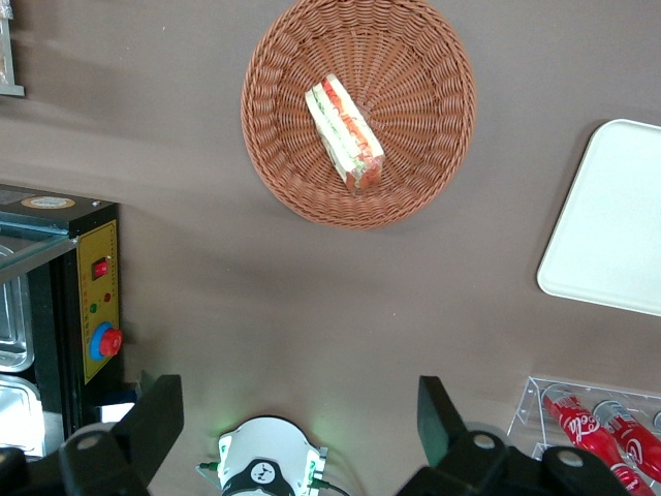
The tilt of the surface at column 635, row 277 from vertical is 90 degrees.
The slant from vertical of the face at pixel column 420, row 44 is 38 degrees.
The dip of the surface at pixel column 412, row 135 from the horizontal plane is 0 degrees.
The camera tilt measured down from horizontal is 72 degrees.
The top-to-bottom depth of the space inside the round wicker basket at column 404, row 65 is 47 mm.
